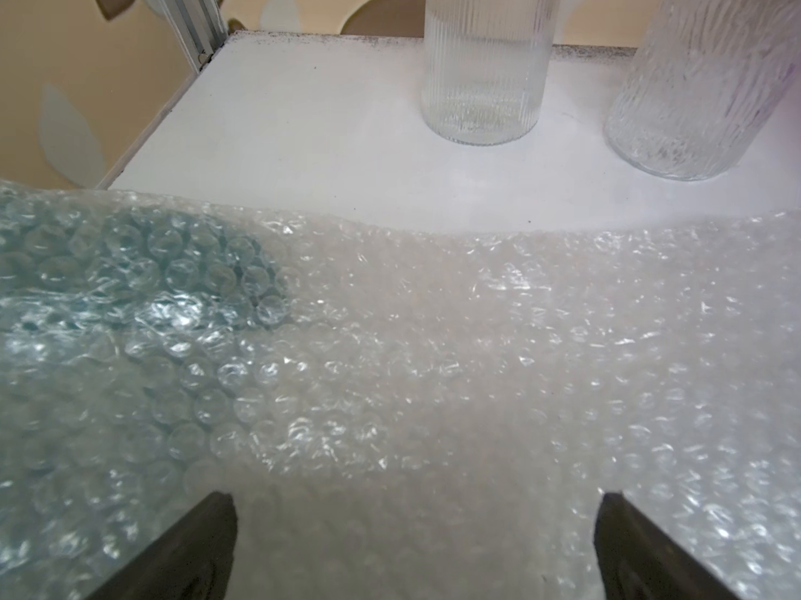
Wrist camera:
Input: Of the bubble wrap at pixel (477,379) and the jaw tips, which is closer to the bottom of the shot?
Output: the jaw tips
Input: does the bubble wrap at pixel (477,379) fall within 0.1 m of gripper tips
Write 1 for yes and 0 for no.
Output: 1
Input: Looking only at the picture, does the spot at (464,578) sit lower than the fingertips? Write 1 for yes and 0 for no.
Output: 1
